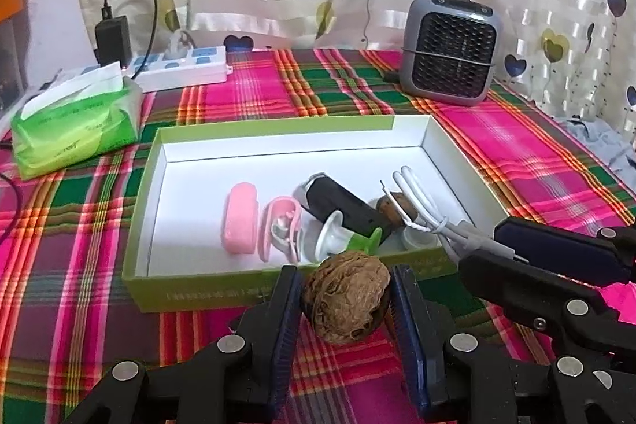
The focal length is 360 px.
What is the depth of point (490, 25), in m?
0.36
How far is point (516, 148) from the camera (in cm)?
37.0
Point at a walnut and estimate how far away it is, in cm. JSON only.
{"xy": [346, 298], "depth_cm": 10.3}
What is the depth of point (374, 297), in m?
0.10
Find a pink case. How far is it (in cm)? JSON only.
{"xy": [240, 220], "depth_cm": 21.3}
